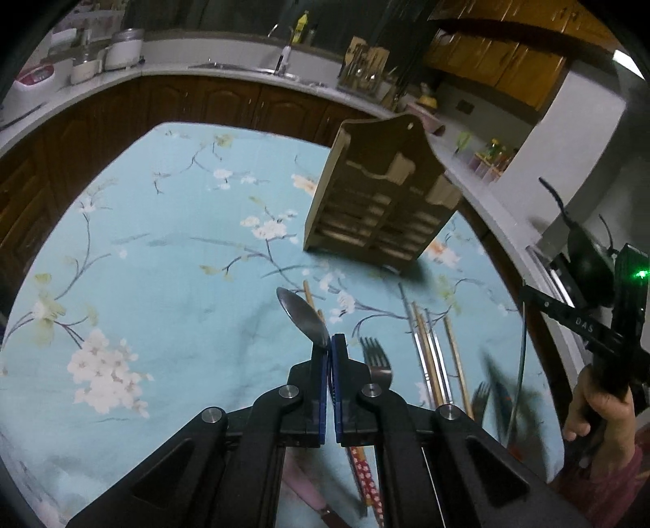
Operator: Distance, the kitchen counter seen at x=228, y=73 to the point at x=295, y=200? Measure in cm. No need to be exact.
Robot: 119 cm or so.
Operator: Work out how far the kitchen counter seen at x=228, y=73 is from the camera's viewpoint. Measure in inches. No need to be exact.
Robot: The depth is 35 in.
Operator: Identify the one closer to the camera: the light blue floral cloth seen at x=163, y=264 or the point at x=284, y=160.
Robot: The light blue floral cloth seen at x=163, y=264 is nearer.
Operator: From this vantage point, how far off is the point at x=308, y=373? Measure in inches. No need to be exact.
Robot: It's about 4 in away.
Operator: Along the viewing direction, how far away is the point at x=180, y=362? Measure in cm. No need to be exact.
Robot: Around 15 cm.
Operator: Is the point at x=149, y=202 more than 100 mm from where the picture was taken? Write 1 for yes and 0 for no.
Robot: 1
